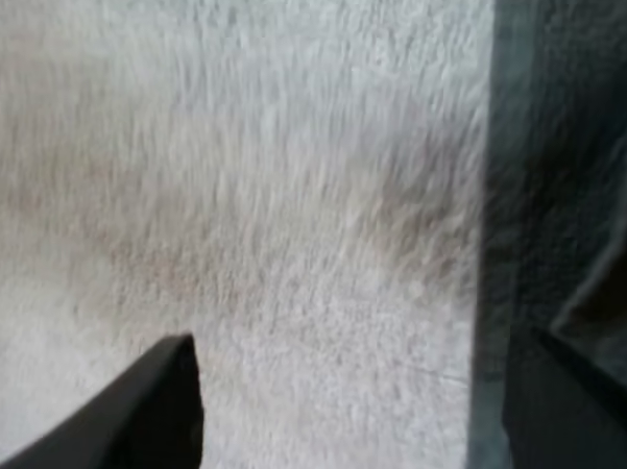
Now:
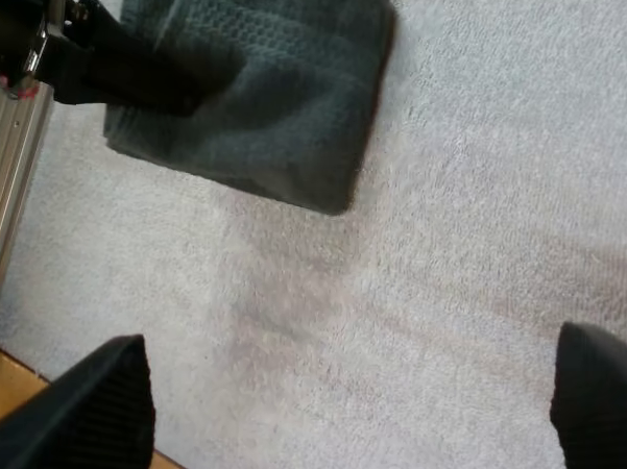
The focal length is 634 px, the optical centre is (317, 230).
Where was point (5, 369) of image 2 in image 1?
out of view
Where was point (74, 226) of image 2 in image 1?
out of view
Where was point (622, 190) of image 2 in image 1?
out of view
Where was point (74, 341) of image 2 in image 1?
out of view
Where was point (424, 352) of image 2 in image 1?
out of view
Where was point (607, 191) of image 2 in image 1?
out of view
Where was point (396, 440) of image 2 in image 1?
out of view
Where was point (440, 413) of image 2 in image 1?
out of view
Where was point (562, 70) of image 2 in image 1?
out of view
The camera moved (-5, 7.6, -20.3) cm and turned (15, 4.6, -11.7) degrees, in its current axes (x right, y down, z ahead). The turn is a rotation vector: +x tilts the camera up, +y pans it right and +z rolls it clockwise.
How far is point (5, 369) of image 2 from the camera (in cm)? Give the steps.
Same point in image 1: out of view, so can't triangulate
Depth by eye: about 56.2 cm
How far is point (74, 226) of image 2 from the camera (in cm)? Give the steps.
Same point in image 1: out of view, so can't triangulate
Depth by eye: about 53.9 cm
